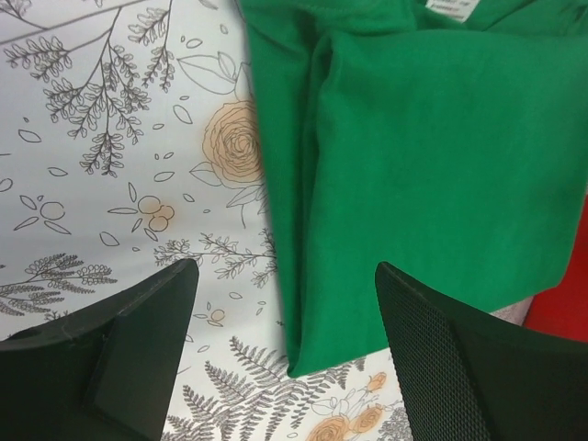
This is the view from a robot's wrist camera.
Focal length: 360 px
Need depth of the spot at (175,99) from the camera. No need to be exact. 15 cm.
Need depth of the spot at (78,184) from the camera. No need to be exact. 14 cm.
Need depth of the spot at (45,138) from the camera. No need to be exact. 13 cm.
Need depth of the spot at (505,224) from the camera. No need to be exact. 23 cm.
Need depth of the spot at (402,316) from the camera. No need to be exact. 11 cm.
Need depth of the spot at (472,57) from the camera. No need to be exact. 17 cm.
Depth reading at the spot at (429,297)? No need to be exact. 10 cm.
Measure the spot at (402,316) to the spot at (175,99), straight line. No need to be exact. 12 cm.
